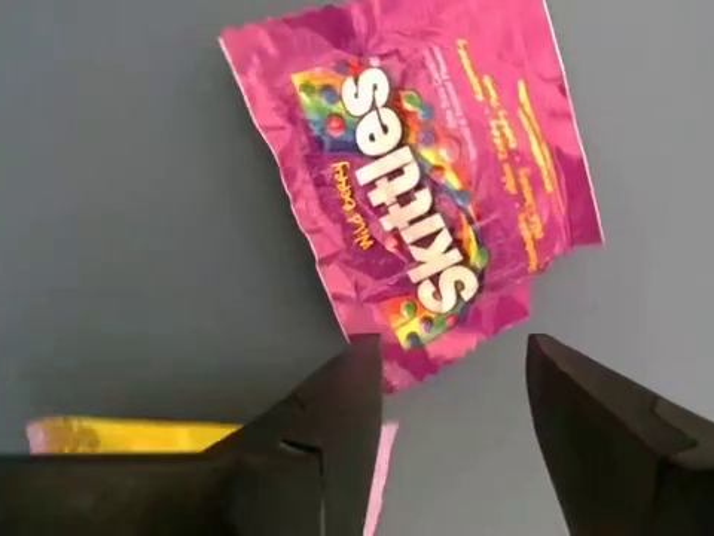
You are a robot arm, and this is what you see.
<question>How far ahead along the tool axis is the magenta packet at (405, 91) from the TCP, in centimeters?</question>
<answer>The magenta packet at (405, 91): 1 cm.</answer>
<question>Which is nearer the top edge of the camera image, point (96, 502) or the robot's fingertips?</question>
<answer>The robot's fingertips are closer to the top edge than point (96, 502).</answer>
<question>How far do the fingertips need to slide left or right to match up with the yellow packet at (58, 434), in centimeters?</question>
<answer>Probably 9 cm left.</answer>
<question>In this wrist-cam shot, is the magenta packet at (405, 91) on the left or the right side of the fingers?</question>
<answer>Left, I think.</answer>
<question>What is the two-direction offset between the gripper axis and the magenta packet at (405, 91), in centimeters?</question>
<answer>You'd move 1 cm left and 6 cm up.</answer>
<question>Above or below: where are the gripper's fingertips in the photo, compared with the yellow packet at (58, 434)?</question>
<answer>The gripper's fingertips appear above the yellow packet at (58, 434) in the photo.</answer>
